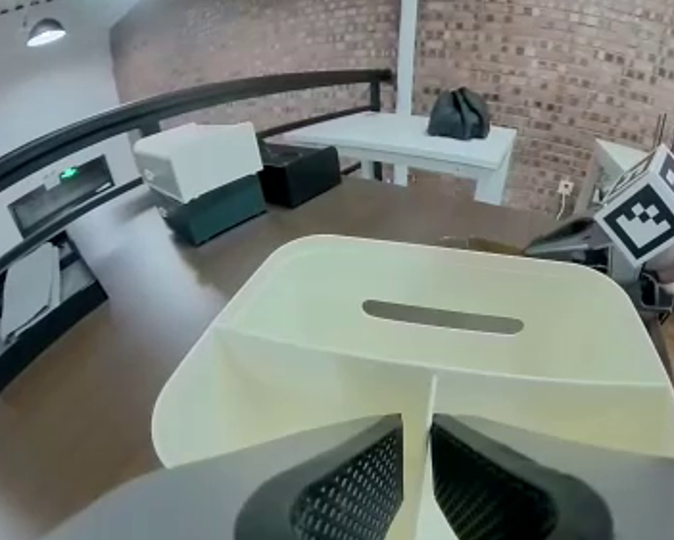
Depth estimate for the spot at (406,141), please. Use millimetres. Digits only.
929
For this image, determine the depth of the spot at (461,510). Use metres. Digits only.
0.080
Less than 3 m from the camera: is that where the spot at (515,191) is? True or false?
True.
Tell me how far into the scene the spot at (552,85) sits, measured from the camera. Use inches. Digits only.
47.0
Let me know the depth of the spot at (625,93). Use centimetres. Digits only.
92.7
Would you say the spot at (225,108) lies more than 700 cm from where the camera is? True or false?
False.
